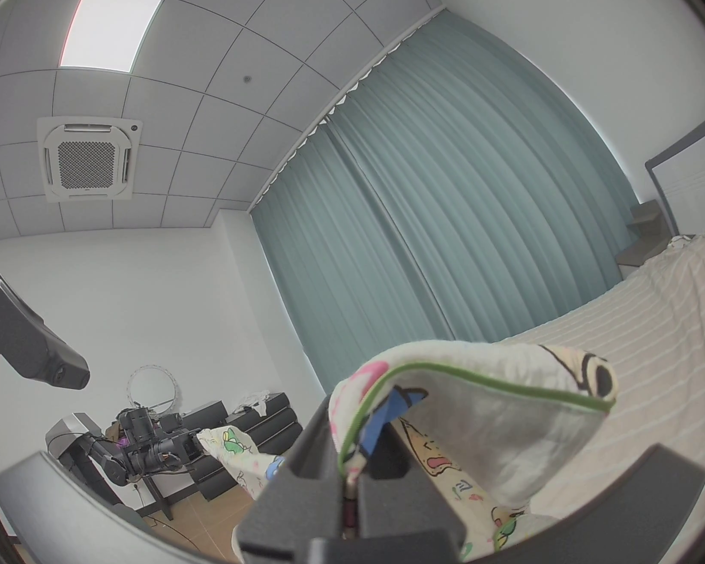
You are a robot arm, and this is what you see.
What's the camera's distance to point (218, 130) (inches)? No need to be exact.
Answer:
62 in.
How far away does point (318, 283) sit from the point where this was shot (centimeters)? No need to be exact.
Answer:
232 cm.
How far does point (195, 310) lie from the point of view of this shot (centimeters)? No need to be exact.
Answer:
219 cm.
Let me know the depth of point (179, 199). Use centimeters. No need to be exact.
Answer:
203 cm.
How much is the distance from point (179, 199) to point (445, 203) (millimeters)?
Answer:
2752 mm.
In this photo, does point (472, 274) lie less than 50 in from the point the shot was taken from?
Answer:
Nope.
